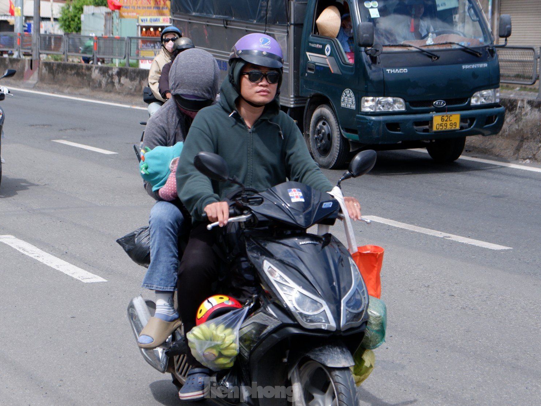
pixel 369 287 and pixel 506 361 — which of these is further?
pixel 506 361

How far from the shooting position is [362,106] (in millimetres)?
10261

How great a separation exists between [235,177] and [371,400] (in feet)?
4.48

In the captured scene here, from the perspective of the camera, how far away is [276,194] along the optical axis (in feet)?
10.0

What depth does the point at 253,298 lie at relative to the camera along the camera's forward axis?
3130 mm

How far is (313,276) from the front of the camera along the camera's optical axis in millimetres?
2911

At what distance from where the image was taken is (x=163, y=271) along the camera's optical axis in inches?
138

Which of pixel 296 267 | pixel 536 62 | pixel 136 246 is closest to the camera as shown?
pixel 296 267

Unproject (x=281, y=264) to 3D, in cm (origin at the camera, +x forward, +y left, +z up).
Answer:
(297, -4, -22)

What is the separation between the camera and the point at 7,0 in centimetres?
4788

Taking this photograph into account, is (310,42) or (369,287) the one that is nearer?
(369,287)

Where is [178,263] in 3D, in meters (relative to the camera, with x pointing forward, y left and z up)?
(3.57, 0.40, -0.26)

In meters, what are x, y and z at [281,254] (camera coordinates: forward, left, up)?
(2.99, -0.04, -0.19)

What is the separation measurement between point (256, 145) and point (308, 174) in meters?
0.26

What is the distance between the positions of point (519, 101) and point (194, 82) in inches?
367

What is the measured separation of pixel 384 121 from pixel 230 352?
24.4 ft

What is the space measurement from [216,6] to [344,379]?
11.9 m

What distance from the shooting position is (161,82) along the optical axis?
8.84 metres

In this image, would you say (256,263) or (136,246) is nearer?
(256,263)

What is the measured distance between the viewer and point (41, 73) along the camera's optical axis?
24340mm

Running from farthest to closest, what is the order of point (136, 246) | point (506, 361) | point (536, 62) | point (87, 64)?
point (87, 64) > point (536, 62) > point (506, 361) > point (136, 246)

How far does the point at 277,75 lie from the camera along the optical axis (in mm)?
3408

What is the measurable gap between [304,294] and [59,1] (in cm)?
6533
